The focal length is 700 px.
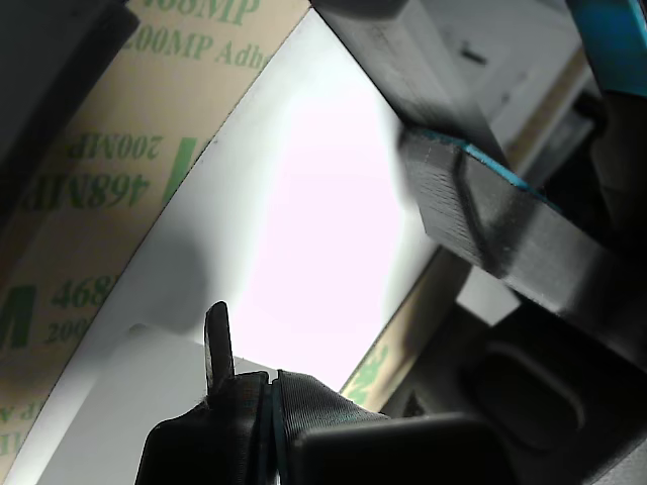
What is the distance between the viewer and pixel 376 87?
0.462 feet

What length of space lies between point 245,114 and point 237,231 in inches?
0.97

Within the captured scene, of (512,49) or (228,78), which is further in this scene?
(512,49)

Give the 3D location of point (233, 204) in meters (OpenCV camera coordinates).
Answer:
(-0.019, -0.010, 0.126)

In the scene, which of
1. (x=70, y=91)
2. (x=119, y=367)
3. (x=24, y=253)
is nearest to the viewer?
(x=70, y=91)

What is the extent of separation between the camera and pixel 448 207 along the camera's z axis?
14.1 cm

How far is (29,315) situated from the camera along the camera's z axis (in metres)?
0.100

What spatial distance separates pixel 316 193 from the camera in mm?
143

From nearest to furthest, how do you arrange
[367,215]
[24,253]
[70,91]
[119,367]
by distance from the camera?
[70,91] → [24,253] → [119,367] → [367,215]

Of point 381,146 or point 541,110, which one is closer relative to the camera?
point 381,146

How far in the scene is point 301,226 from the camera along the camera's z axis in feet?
0.476

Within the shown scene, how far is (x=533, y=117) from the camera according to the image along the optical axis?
179.5 cm

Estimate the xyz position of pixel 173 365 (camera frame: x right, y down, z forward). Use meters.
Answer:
(-0.033, 0.022, 0.138)

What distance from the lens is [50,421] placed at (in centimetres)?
11.7

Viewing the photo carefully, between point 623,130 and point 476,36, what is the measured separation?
5.910 feet

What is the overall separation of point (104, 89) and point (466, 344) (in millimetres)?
149

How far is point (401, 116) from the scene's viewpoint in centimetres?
15.2

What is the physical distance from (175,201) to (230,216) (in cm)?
1.5

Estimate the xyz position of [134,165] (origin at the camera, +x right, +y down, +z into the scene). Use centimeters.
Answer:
(-3.1, -1.4, 10.2)

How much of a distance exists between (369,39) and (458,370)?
0.113m

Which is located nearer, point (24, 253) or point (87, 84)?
point (87, 84)

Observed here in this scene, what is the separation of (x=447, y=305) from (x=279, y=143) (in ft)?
0.368

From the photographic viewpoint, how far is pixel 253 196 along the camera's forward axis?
129mm
